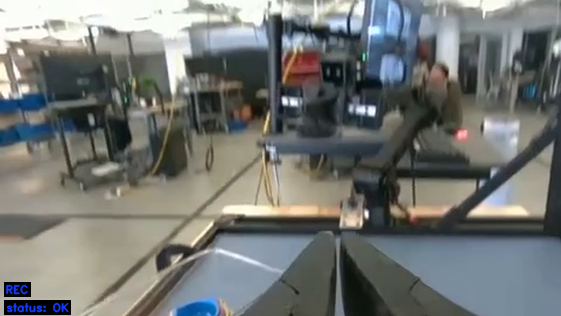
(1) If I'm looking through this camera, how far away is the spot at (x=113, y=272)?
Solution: ~2.40 m
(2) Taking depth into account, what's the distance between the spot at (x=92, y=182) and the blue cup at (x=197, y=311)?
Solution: ~4.38 m
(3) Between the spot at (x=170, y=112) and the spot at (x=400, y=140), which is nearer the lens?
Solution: The spot at (x=400, y=140)
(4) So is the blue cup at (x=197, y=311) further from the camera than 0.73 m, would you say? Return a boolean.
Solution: False
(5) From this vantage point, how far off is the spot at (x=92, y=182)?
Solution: ~4.35 m
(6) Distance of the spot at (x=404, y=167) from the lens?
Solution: ~1.15 m
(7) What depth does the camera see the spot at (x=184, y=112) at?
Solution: ~4.92 m
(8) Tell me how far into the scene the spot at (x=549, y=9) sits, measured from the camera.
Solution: ~3.96 m
